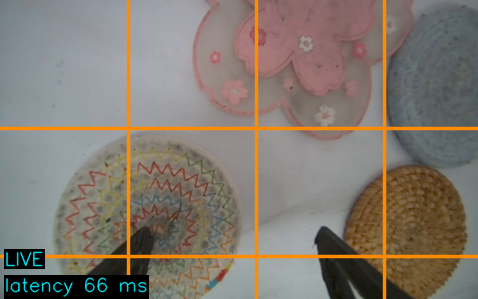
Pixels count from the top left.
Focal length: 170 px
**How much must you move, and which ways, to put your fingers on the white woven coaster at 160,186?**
4.2cm to the left, 2.1cm up and 1.6cm forward, gripper frame.

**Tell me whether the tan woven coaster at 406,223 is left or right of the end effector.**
Right, that's it.

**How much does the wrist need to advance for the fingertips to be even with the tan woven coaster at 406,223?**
About 2.4cm, forward only.

